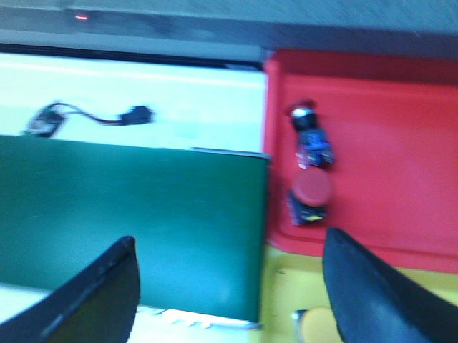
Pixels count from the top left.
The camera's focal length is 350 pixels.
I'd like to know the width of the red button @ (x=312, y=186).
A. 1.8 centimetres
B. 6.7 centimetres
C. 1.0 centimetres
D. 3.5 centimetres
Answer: D
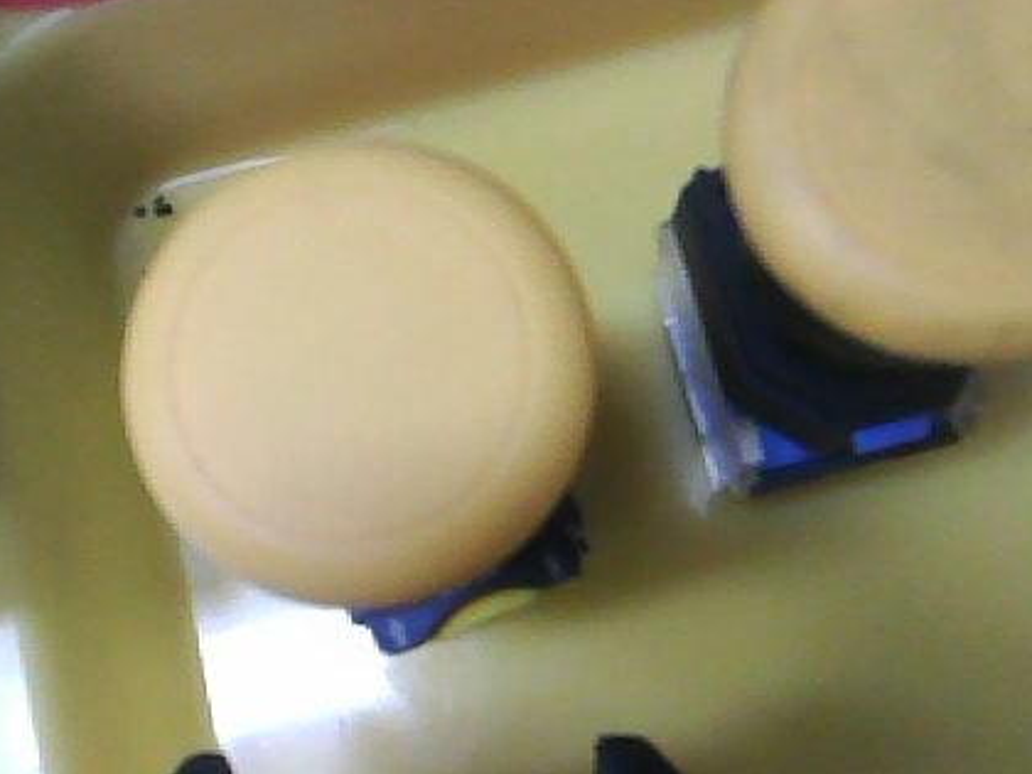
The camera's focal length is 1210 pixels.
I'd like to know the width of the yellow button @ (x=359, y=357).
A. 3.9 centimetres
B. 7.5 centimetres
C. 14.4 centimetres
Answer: A
